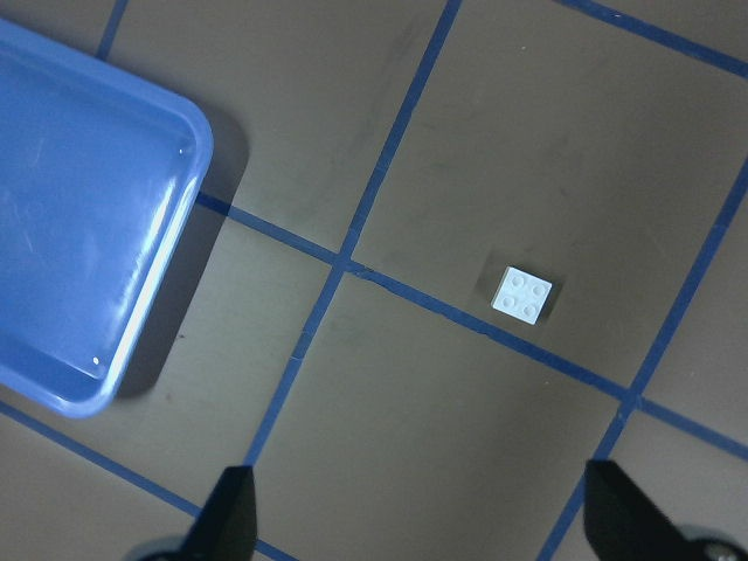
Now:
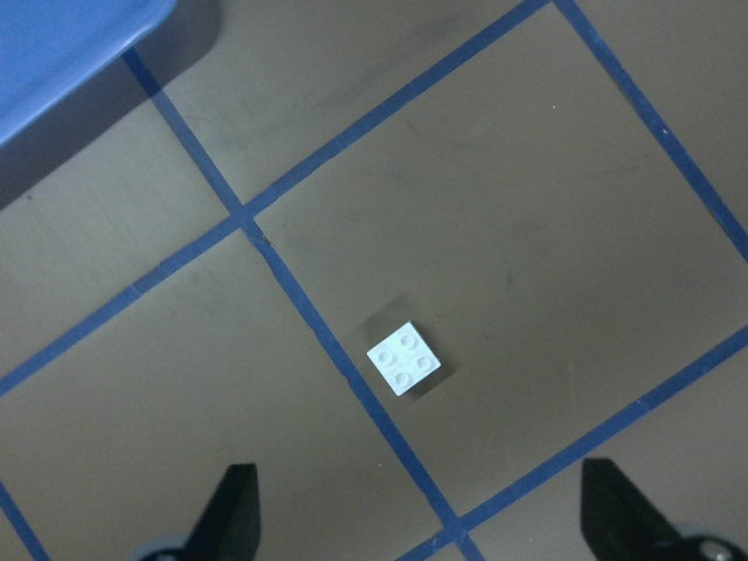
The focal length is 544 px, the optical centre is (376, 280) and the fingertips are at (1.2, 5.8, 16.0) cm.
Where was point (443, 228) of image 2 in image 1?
[493, 184]
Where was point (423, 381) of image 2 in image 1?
[545, 304]
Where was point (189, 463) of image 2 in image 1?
[407, 459]
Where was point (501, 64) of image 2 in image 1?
[466, 40]
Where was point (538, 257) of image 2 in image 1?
[576, 164]
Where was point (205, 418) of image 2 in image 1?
[399, 421]
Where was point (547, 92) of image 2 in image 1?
[511, 40]
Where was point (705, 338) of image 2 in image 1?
[737, 148]
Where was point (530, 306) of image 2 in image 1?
[591, 203]
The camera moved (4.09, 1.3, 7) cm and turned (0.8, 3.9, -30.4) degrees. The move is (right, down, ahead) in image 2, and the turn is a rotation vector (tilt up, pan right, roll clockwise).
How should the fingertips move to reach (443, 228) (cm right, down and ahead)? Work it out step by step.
Same point in image 1: (493, 184)
Lens distortion: small
With the camera's turn undone = (493, 184) rotated by (-0.8, -3.9, 30.4) degrees = (486, 254)
Disparity in x = 486 - 443 = 43 px
Pixels from centre = 486 - 376 = 110 px
Depth = (focal length * move right - pixels from centre * move ahead) / disparity = (544 * 4.09 - 110 * 7) / 43 = (2224.96 - 770) / 43 = 1454.96 / 43 = 33.8 cm
Right of the camera = (x - centre x) * depth / focal length = (443 - 376) * 33.8 / 544 = 4.2 cm
Down from the camera = (y - centre y) * depth / focal length = (228 - 280) * 33.8 / 544 = -3.2 cm
Offset = (right, down, depth) - fingertips = (4.2, -3.2, 33.8) - (1.2, 5.8, 16.0) = (3.0, -9.0, 17.8) cm
Would closing now pinch that exact spot? no
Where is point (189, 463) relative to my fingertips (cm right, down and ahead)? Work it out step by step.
Same point in image 1: (407, 459)
Lens distortion: small
With the camera's turn undone = (407, 459) rotated by (-0.8, -3.9, 30.4) degrees = (274, 449)
Disparity in x = 274 - 189 = 85 px
Pixels from centre = 274 - 376 = -102 px
Depth = (focal length * move right - pixels from centre * move ahead) / disparity = (544 * 4.09 - (-102) * 7) / 85 = (2224.96 - (-714)) / 85 = 2938.96 / 85 = 34.6 cm
Right of the camera = (x - centre x) * depth / focal length = (189 - 376) * 34.6 / 544 = -11.9 cm
Down from the camera = (y - centre y) * depth / focal length = (463 - 280) * 34.6 / 544 = 11.6 cm
Offset = (right, down, depth) - fingertips = (-11.9, 11.6, 34.6) - (1.2, 5.8, 16.0) = (-13.1, 5.8, 18.6) cm
Would closing now pinch that exact spot? no
